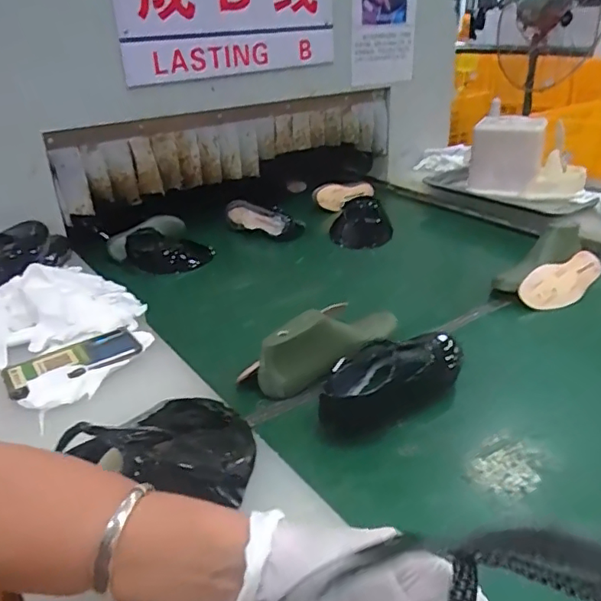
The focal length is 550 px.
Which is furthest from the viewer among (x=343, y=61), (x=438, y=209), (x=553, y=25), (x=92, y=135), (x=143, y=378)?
(x=553, y=25)

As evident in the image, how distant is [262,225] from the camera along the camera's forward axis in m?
1.236

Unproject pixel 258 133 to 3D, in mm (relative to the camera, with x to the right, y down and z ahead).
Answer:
(-91, -365, 1212)

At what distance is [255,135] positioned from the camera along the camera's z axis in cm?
121.7

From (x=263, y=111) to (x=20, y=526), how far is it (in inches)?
41.71

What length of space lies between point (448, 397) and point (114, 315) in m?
0.478

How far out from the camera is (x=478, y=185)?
1260mm

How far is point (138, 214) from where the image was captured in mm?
1203

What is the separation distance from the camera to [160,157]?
1.163 m

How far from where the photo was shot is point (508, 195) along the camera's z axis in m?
1.253

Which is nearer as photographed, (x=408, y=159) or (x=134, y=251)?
(x=134, y=251)

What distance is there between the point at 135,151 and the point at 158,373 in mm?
593

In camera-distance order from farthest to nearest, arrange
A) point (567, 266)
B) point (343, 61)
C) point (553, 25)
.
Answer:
point (553, 25)
point (343, 61)
point (567, 266)

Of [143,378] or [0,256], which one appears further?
[0,256]

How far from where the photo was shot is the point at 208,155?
1192 mm

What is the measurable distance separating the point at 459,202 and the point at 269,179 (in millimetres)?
480

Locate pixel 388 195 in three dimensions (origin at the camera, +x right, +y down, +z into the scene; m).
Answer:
(0.235, -0.282, 1.486)

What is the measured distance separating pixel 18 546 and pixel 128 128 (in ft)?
3.225

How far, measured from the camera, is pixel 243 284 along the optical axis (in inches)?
41.71

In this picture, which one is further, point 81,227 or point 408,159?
point 408,159

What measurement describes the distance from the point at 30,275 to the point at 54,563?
0.618 m

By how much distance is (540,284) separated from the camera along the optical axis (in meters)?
0.904

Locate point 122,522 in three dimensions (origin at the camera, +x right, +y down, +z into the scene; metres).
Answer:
(-0.091, 0.114, 0.284)
